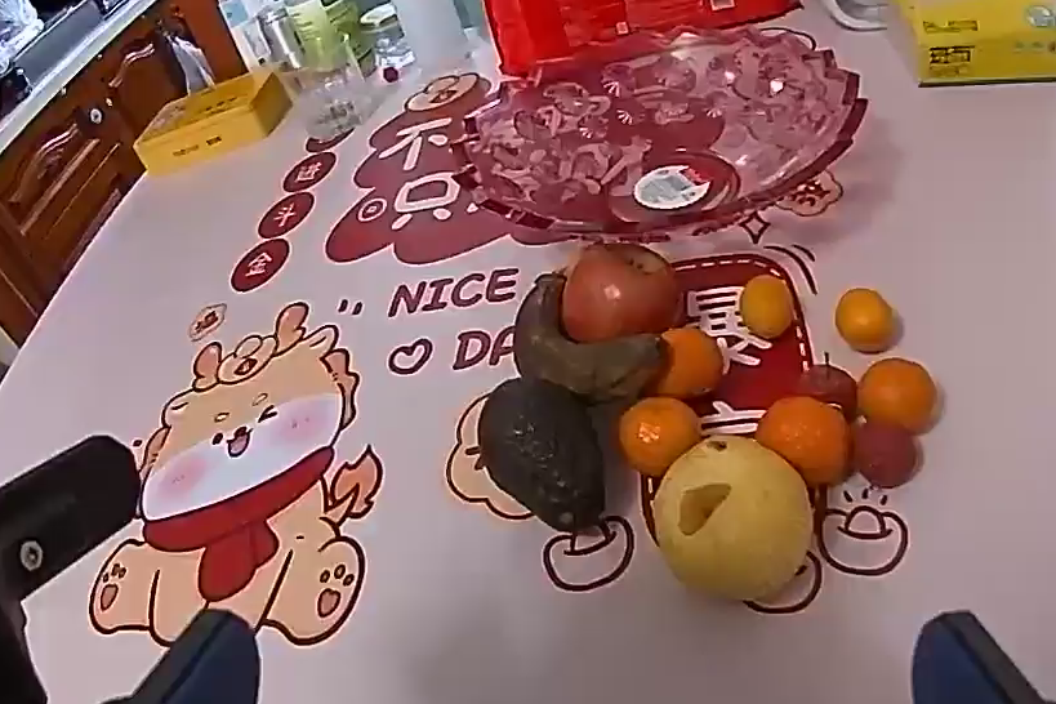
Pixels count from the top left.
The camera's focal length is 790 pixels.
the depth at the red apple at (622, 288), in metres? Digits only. 0.418
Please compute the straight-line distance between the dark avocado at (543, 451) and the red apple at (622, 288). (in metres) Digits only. 0.103
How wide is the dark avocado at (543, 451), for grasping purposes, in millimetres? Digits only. 57
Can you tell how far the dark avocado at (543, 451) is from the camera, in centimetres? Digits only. 37.1
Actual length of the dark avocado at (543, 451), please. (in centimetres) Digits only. 8.0
